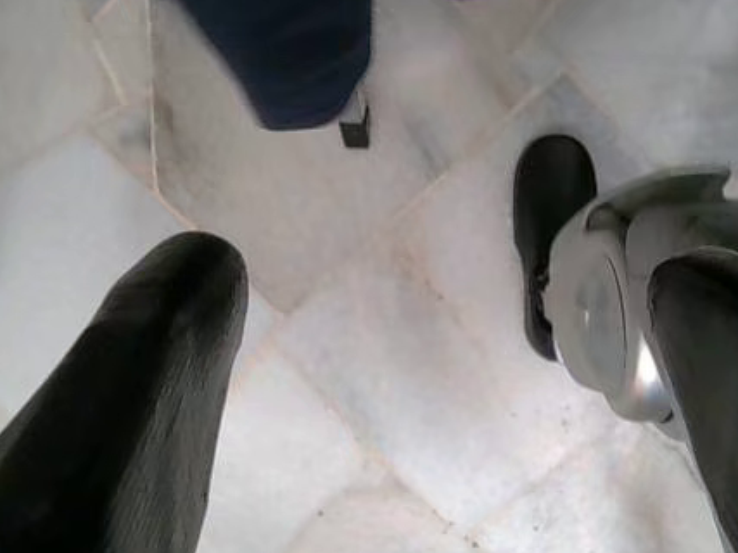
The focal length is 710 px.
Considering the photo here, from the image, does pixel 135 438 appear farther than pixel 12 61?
No

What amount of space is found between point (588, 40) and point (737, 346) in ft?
1.728

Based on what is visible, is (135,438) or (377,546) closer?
(135,438)

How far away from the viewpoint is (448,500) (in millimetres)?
643

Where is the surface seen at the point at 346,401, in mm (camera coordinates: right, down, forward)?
(-20, 112, 640)

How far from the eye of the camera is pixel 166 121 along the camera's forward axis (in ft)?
2.011

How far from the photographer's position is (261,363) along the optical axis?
64.6 centimetres

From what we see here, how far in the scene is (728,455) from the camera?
83 millimetres

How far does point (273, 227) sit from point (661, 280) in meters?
0.535

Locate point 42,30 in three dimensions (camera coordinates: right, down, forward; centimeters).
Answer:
(-28.5, -21.6, 61.4)

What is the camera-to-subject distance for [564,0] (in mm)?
545

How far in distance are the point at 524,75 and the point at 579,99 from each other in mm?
49

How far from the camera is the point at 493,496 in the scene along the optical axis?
0.636 meters

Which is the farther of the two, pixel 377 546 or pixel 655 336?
pixel 377 546

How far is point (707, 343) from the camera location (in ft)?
0.280

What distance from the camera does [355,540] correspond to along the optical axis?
26.13 inches

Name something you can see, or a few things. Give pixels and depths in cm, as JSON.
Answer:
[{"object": "marble floor", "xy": [358, 332], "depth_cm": 62.7}]

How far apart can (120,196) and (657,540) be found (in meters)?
0.566
